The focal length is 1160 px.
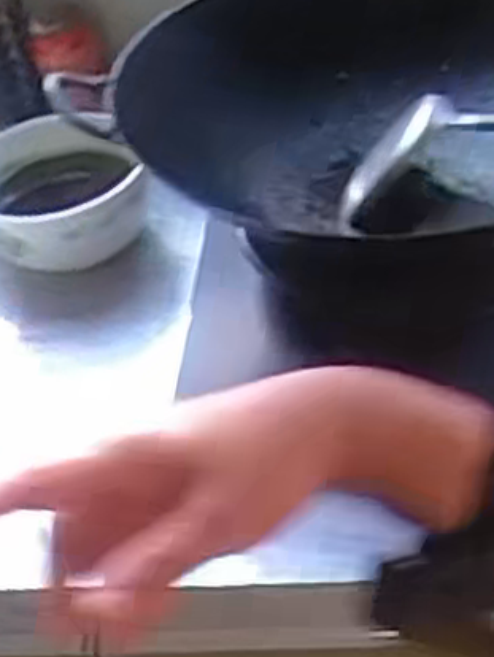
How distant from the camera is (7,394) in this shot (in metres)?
0.857

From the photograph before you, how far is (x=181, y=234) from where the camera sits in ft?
2.988

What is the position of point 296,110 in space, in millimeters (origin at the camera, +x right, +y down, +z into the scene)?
(37, -159, 867)

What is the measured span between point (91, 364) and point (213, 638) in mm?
244

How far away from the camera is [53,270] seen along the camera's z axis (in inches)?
35.69

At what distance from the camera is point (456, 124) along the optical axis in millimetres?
786

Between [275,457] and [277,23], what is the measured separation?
0.495 m

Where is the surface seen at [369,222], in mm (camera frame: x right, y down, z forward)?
(86, -74, 819)

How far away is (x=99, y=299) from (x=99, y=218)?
0.070 meters

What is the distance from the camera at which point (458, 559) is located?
0.448 meters

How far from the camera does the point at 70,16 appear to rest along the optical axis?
1.029 metres

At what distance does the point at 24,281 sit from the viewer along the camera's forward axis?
900mm

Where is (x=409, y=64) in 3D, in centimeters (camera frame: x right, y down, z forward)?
(12.1, -19.5, 86.9)

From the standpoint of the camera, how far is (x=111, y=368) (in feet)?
2.902

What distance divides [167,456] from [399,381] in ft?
0.322

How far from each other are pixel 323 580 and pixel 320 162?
33.9 cm

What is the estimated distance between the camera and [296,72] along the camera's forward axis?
861 mm
